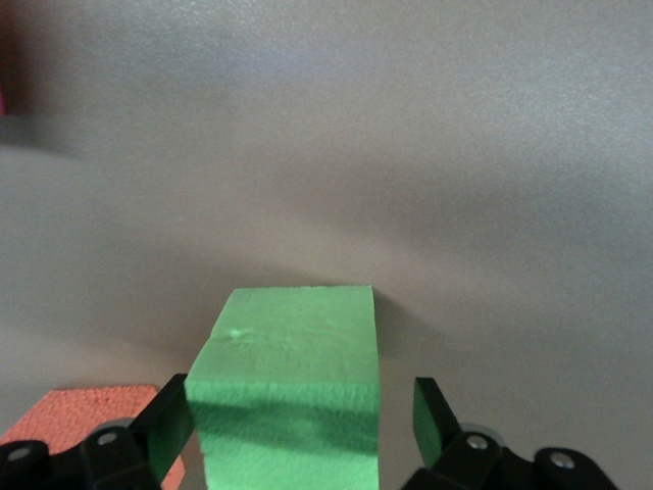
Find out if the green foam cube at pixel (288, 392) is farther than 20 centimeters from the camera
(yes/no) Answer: no
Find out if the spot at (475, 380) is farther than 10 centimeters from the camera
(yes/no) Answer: yes
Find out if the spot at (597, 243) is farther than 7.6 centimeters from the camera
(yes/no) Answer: yes
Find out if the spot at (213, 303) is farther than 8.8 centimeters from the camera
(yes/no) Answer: yes
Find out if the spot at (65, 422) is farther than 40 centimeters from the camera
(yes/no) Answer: no
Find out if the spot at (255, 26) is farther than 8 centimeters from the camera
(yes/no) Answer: yes
